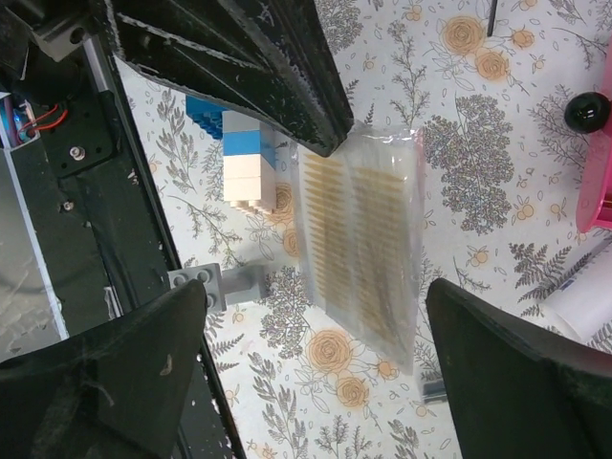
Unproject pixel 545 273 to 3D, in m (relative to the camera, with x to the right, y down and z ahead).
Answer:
(0.217, 0.039, 0.364)

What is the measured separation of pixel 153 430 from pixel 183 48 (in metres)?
0.120

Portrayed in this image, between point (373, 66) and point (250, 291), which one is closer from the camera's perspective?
point (250, 291)

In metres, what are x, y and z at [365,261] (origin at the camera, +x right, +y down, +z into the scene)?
(0.024, 0.013, 0.165)

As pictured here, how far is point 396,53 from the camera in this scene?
0.400 m

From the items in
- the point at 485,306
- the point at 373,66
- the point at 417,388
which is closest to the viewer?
the point at 485,306

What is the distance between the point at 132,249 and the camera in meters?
0.414

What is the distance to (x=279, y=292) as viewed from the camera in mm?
394

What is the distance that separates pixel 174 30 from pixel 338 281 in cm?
11.5

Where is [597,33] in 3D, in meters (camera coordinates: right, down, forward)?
(0.273, -0.183, 0.377)

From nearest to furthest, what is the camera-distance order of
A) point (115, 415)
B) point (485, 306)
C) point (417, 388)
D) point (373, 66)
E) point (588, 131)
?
point (115, 415), point (485, 306), point (588, 131), point (417, 388), point (373, 66)

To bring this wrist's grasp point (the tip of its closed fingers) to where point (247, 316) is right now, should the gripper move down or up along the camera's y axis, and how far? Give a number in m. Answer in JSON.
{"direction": "down", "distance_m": 0.063}

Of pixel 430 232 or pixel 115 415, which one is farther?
pixel 430 232

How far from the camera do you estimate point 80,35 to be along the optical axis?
137 millimetres

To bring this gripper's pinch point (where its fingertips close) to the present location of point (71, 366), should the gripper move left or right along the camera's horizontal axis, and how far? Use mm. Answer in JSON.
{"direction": "left", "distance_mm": 44}

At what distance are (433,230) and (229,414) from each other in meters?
0.259

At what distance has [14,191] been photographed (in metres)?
0.438

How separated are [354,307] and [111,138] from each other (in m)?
0.349

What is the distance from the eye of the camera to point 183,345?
122mm

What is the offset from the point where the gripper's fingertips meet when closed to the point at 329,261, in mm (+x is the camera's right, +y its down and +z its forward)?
(7, -6, 35)

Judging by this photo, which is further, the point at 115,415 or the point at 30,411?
the point at 115,415

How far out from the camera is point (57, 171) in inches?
16.81

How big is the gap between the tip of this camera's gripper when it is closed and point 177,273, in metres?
0.230

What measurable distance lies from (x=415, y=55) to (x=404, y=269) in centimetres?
31.6

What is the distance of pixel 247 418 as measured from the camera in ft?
1.270

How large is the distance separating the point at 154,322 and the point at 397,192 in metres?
0.086

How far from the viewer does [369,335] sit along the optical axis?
178mm
